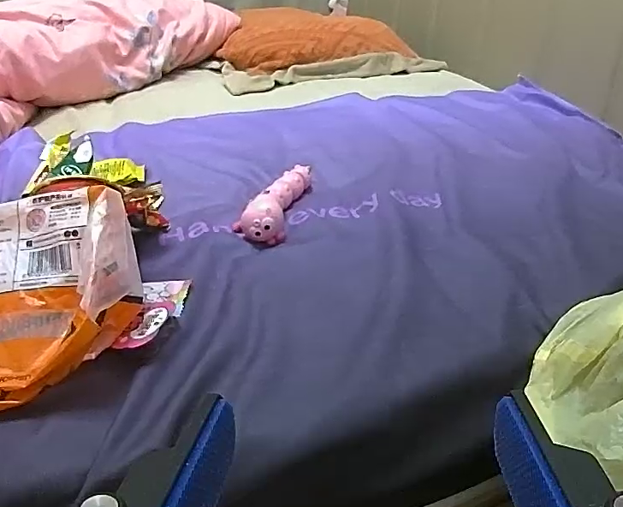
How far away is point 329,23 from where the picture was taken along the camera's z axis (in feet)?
3.509

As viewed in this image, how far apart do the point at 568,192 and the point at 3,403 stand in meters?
0.555

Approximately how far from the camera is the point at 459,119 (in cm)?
77.3

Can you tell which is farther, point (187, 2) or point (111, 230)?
point (187, 2)

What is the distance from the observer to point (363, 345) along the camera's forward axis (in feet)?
1.087

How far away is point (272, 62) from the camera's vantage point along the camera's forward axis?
0.984m

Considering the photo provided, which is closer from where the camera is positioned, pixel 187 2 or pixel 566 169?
pixel 566 169

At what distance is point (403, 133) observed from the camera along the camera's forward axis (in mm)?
692

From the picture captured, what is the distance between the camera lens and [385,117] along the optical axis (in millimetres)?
757

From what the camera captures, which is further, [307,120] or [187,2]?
[187,2]

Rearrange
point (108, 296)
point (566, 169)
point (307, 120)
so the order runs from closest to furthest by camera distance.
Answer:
1. point (108, 296)
2. point (566, 169)
3. point (307, 120)

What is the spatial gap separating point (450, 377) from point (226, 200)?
11.73 inches

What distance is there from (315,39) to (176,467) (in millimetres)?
1039

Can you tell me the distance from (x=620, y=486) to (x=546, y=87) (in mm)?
863

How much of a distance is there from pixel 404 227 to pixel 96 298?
277 mm

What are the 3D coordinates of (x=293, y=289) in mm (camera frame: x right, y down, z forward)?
(-13, 26, 383)

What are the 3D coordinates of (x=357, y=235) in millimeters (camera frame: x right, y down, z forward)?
(39, -15, 450)

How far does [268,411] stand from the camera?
289 millimetres

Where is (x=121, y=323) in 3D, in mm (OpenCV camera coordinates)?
(-114, 40, 300)

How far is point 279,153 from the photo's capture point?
635 mm

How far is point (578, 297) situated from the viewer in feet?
1.187

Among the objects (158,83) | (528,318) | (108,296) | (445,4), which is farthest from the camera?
(445,4)

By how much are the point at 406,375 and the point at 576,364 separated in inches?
3.99
